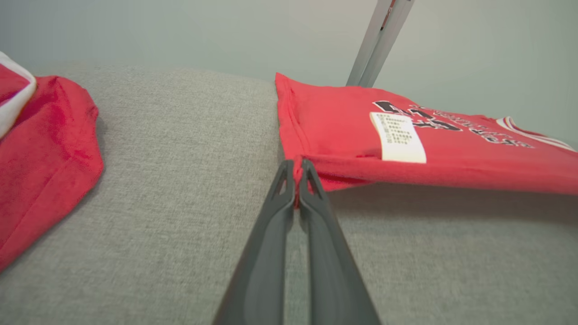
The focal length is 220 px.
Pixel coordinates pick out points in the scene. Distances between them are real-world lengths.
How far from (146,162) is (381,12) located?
0.558 m

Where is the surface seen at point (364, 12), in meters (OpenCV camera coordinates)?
(0.169, -0.321, 0.488)

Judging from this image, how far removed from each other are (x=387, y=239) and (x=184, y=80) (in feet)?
0.854

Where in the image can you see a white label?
(398, 137)

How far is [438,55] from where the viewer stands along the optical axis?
549 mm

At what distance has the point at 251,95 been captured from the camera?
0.253 meters

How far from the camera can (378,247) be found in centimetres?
14.6

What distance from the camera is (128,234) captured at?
0.126 metres

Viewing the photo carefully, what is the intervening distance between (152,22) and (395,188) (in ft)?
2.046

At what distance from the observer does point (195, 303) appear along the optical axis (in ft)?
0.358

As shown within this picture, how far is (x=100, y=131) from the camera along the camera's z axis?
0.176m

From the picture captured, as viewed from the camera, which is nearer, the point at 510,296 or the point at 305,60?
the point at 510,296

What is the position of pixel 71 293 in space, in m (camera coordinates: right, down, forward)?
(-0.107, 0.068, 0.103)

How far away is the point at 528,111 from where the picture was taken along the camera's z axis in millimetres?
651

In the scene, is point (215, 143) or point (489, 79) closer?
point (215, 143)

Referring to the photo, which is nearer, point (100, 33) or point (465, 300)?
point (465, 300)

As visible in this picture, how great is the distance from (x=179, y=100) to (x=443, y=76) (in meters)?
0.661

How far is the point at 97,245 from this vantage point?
0.391 ft
